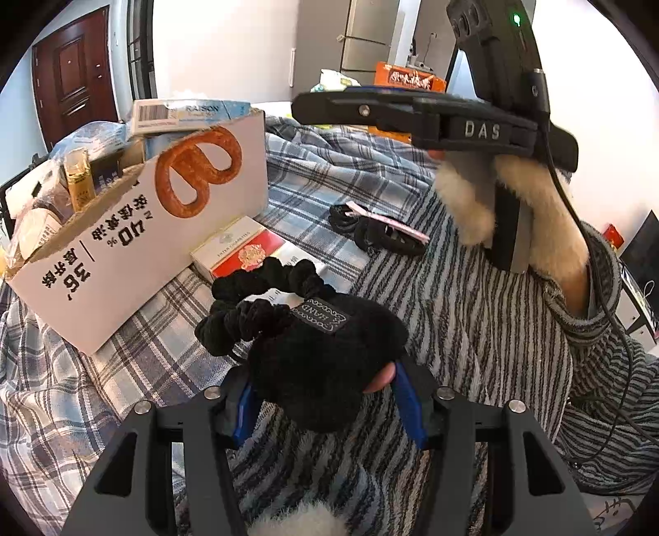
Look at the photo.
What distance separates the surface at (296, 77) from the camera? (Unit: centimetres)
143.7 centimeters.

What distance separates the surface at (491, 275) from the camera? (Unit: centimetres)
17.7 centimeters.

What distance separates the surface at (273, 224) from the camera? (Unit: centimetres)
22.2 centimeters.

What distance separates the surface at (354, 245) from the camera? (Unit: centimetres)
21.7 centimeters.

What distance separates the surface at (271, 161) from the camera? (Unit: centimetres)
25.3 centimeters.

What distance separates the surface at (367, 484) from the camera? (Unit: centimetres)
8.5 centimeters.

